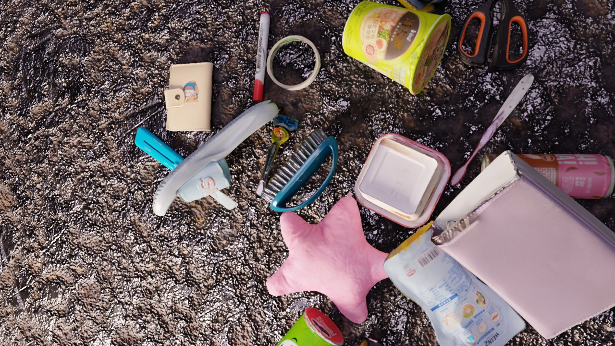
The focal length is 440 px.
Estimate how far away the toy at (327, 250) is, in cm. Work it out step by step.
Edges: (349, 192), (349, 320)
Actual size across the view ≈ 18.2 cm
Size in pixels = 320 − 192 = 128 px
Depth = focal length × actual size ÷ size in pixels = 440 × 18.2 ÷ 128 = 62.6 cm
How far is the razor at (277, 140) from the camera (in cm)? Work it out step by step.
Edges: (297, 119), (257, 196)
Actual size across the view ≈ 13.7 cm
Size in pixels = √((297 − 257)² + (196 − 119)²) = 87 px
Depth = focal length × actual size ÷ size in pixels = 440 × 13.7 ÷ 87 = 69.3 cm
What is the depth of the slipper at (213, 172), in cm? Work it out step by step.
Edges: (153, 212), (278, 110)
Actual size across the view ≈ 24.9 cm
Size in pixels = √((278 − 153)² + (212 − 110)²) = 161 px
Depth = focal length × actual size ÷ size in pixels = 440 × 24.9 ÷ 161 = 68.0 cm
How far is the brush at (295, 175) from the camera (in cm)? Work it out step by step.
Edges: (335, 138), (274, 210)
Actual size across the view ≈ 14.3 cm
Size in pixels = √((335 − 274)² + (210 − 138)²) = 94 px
Depth = focal length × actual size ÷ size in pixels = 440 × 14.3 ÷ 94 = 66.9 cm
